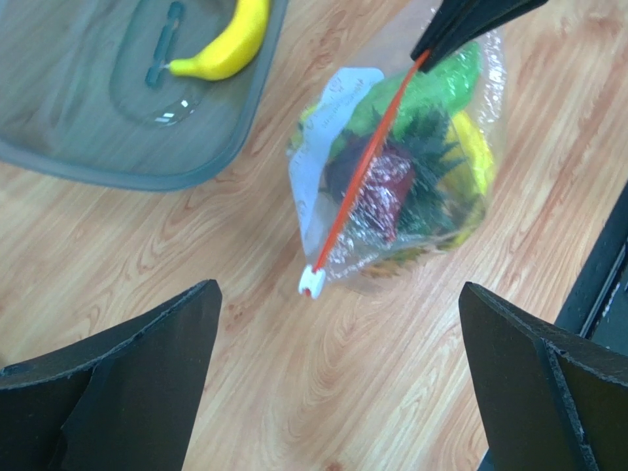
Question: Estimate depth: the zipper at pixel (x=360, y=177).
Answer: 246 mm

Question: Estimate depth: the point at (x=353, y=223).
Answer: 257 mm

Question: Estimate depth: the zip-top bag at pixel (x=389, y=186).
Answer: 255 mm

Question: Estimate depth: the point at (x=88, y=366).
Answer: 77 mm

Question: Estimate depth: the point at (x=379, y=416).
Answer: 395 mm

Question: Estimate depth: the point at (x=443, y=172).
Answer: 259 mm

